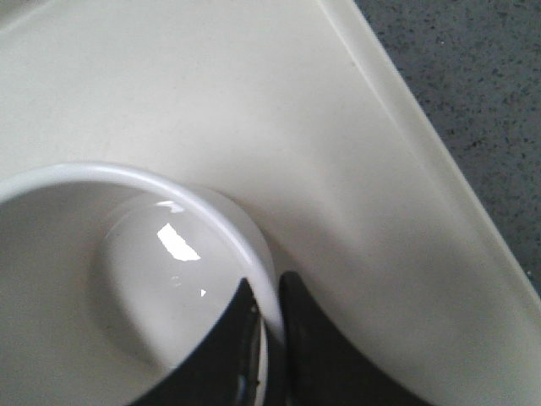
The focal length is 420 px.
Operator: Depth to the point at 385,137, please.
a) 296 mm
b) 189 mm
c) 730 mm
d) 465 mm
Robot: b
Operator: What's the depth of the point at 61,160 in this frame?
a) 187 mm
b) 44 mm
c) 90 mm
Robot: a
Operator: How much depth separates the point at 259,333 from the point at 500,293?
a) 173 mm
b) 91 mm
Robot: b
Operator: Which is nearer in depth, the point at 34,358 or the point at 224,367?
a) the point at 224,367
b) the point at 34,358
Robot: a
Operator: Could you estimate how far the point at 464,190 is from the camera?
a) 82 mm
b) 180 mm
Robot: b
